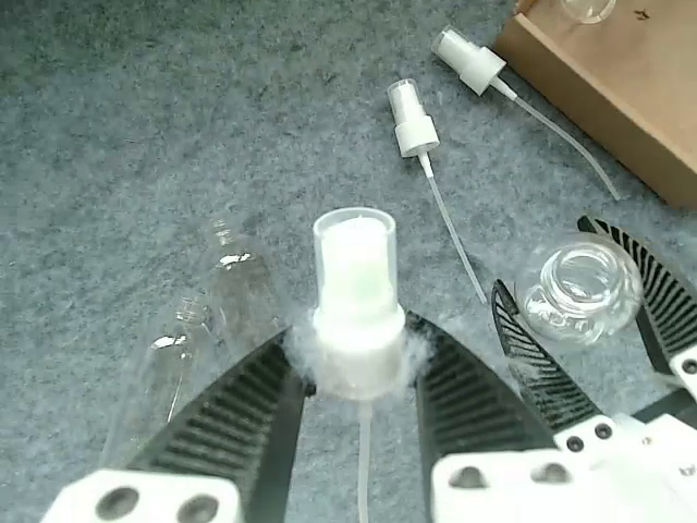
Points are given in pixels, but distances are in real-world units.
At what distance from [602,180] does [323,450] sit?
0.769 ft

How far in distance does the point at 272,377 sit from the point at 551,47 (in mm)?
243

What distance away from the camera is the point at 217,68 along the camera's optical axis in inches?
11.55

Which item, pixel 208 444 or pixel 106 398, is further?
pixel 106 398

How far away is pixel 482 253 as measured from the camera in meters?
0.297

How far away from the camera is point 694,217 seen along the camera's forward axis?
30.6 centimetres

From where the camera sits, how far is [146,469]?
81 millimetres

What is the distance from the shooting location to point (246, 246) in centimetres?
29.0

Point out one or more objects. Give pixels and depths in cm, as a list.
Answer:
- dip tube [362,457]: 28.9 cm

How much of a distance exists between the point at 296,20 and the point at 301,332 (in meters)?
0.242

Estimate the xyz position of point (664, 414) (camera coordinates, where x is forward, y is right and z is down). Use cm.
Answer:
(15.9, 10.3, 5.0)

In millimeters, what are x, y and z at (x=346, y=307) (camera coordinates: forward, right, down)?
(110, 0, 11)

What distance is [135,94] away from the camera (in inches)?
11.42

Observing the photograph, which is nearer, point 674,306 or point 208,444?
point 208,444

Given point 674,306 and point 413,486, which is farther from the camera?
point 413,486

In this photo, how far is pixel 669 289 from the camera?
0.581 ft

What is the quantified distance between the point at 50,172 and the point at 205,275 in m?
0.107

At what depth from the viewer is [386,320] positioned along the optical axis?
0.112 metres
